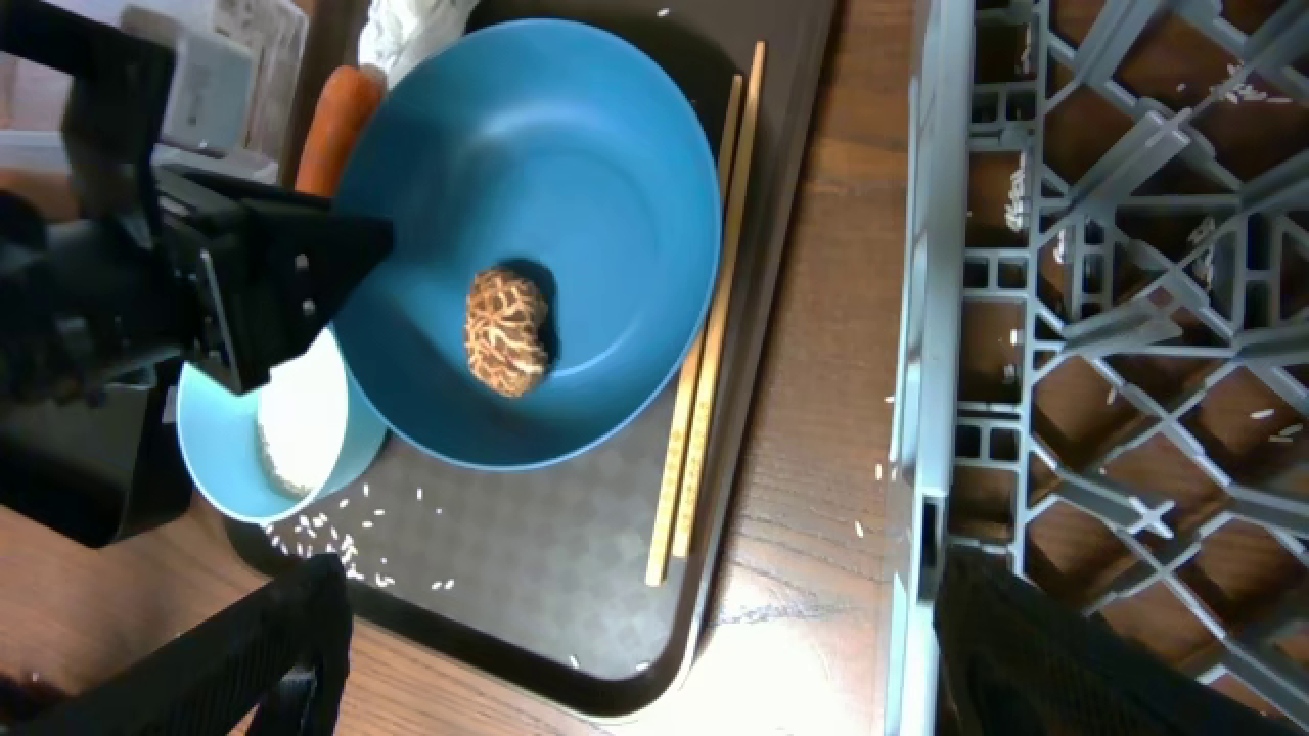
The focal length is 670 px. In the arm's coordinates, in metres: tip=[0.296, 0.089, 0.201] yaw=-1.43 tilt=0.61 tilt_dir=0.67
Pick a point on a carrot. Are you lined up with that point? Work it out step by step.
Carrot: at (356, 88)
Spot straight below the gripper: (808, 482)
Offset right in the picture ≈ -0.235 m
Offset up in the picture ≈ 0.207 m
Picture right, in the arm's axes = (cos(yaw), sin(yaw)) = (cos(-1.43), sin(-1.43)) = (0.140, -0.990)
Picture up, in the arm's axes = (-sin(yaw), cos(yaw)) = (0.990, 0.140)
Move = offset right × picture right + offset up × picture up = -0.235 × (0.140, -0.990) + 0.207 × (0.990, 0.140) = (0.172, 0.262) m
Target = tip + move = (0.296, 0.089) + (0.172, 0.262) = (0.468, 0.351) m
Distance to move = √(0.172² + 0.262²) = 0.313 m
Lined up (within 0.02 m)? 0.313 ≥ 0.02, so no
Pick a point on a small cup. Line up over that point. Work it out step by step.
Small cup: at (215, 411)
Spot straight below the gripper: (808, 482)
Offset right in the picture ≈ -0.321 m
Offset up in the picture ≈ 0.030 m
Picture right, in the arm's axes = (cos(yaw), sin(yaw)) = (cos(-1.43), sin(-1.43)) = (0.140, -0.990)
Picture up, in the arm's axes = (-sin(yaw), cos(yaw)) = (0.990, 0.140)
Move = offset right × picture right + offset up × picture up = -0.321 × (0.140, -0.990) + 0.030 × (0.990, 0.140) = (-0.015, 0.322) m
Target = tip + move = (0.296, 0.089) + (-0.015, 0.322) = (0.281, 0.411) m
Distance to move = √((-0.015)² + 0.322²) = 0.322 m
Lined up already (within 0.02 m)? 0.322 ≥ 0.02, so no
